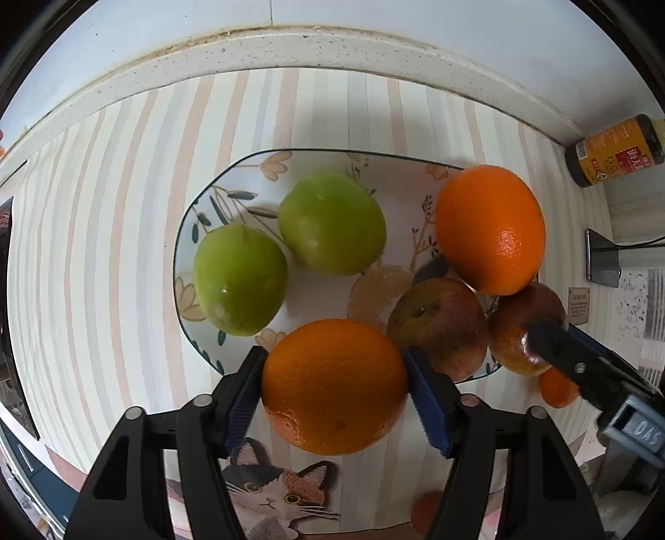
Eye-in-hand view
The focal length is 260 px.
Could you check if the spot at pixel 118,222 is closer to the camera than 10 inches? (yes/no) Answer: Yes.
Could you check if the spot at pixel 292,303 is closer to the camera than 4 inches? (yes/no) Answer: No.
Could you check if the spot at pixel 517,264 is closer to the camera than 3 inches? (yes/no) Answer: No.
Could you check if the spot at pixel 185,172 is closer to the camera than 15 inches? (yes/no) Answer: Yes.
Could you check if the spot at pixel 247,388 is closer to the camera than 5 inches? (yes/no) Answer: Yes.
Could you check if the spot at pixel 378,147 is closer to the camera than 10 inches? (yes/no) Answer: Yes.
